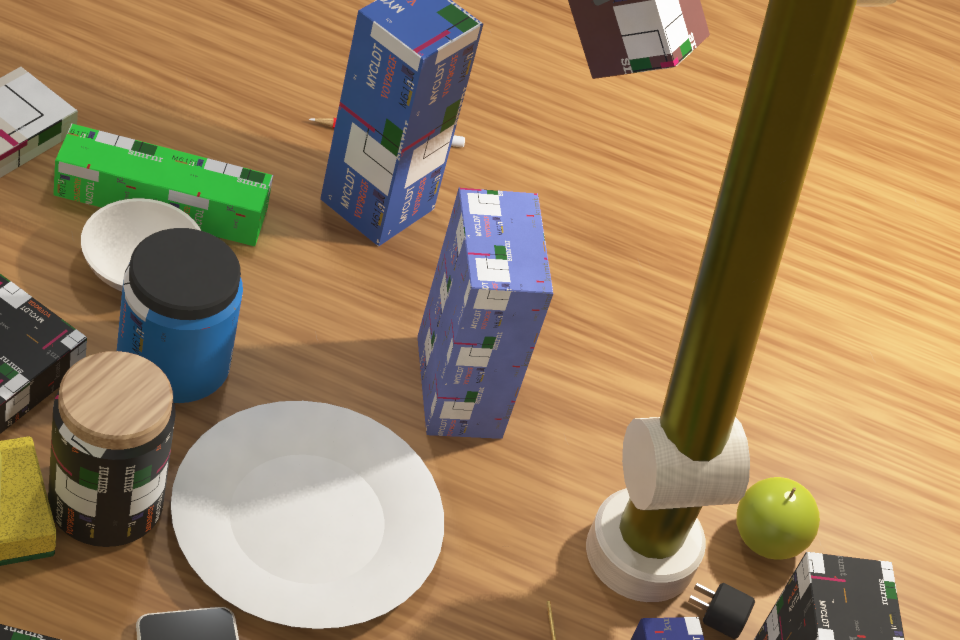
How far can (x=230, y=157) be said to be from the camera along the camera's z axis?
1.615m

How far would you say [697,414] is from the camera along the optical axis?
1283mm

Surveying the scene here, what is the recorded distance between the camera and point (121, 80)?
1649mm

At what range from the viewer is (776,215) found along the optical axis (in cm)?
118.9

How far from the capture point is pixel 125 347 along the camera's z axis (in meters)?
1.407

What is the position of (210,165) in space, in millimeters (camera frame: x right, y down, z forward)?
(-221, -127, 1545)

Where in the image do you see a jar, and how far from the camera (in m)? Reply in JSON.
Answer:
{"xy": [182, 309], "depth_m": 1.351}

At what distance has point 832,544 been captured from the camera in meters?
1.475

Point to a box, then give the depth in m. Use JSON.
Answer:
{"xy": [164, 179], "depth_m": 1.525}

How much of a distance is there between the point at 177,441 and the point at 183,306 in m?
0.118

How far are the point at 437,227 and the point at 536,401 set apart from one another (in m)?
0.195

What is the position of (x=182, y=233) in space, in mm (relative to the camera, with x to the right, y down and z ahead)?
(-220, -64, 1396)

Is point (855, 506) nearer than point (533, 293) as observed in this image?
No

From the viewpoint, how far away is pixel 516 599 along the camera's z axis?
138.1 cm

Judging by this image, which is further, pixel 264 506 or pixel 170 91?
pixel 170 91

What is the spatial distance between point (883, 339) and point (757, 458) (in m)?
0.196

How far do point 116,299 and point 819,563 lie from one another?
592 millimetres

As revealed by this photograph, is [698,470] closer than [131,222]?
Yes

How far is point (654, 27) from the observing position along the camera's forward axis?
1401 mm
